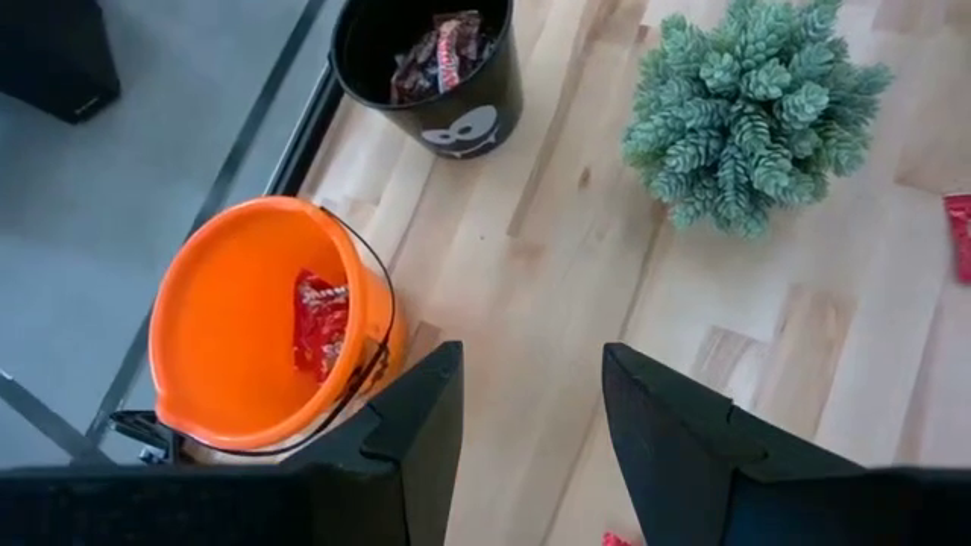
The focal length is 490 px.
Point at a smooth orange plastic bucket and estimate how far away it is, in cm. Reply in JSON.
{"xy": [240, 401], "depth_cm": 35.5}
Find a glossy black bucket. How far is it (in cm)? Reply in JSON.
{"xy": [460, 122], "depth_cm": 38.3}
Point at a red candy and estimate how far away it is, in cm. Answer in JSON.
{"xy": [322, 301], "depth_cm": 40.4}
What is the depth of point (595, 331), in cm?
38.7
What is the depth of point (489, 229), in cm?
43.4
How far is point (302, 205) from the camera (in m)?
0.32
